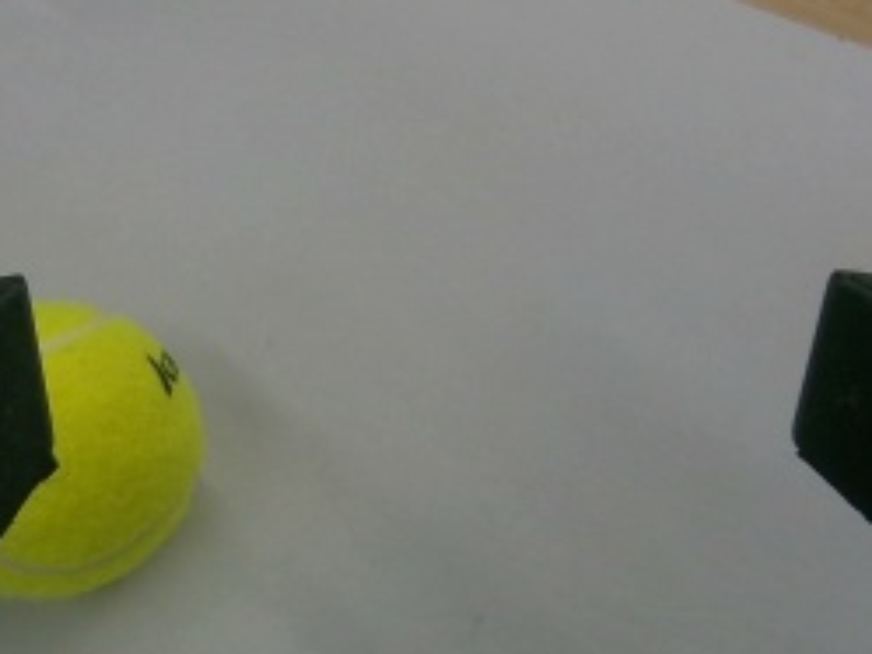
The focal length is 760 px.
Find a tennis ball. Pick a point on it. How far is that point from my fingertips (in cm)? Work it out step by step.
Where the fingertips would meet: at (426, 358), depth ≈ 11.2 cm
Tennis ball: at (103, 515), depth ≈ 15.2 cm
Forward = object depth - fingertip depth = 15.2 - 11.2 = 4.0 cm
Right of the fingertips ≈ -6.1 cm
Down from the fingertips ≈ 3.4 cm
Distance = √(forward² + right² + down²) = √(4.0² + (-6.1)² + 3.4²) = 8.0 cm
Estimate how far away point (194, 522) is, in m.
0.199
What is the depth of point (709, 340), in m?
0.240
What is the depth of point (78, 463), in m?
0.148
